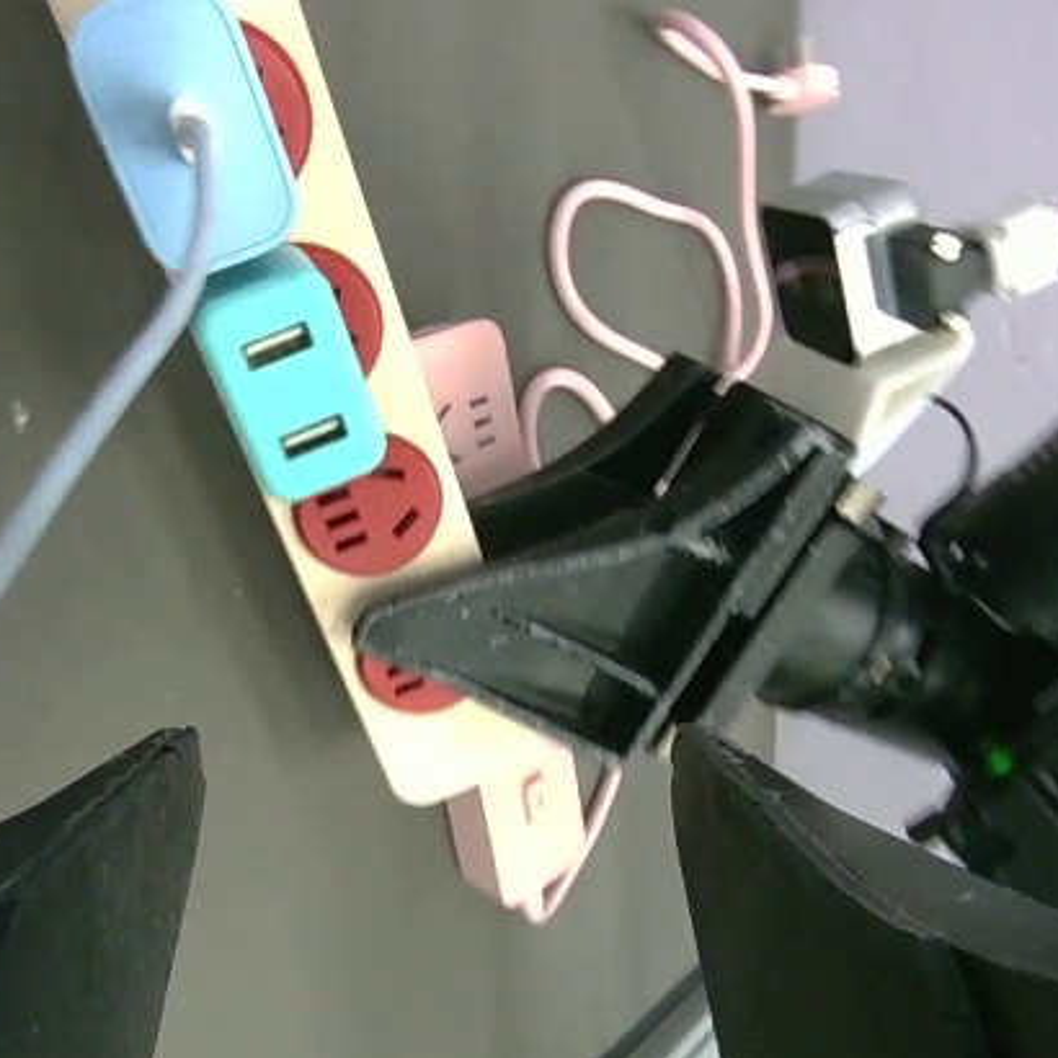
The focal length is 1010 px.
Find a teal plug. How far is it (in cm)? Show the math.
Location: (290, 385)
Edge pixels: (222, 401), (354, 350)
Size in the image = √((354 − 222)² + (401 − 350)²) = 142 px
Real size ≈ 2.5 cm
Distance = focal length × real size / size in the image = 1010 × 2.5 / 142 = 17.8 cm
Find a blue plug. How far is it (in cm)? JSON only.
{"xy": [189, 114], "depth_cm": 15.5}
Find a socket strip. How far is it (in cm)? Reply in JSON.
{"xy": [455, 754], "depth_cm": 28.3}
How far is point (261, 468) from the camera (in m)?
0.187
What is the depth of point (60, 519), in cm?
23.7
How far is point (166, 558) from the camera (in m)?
0.261
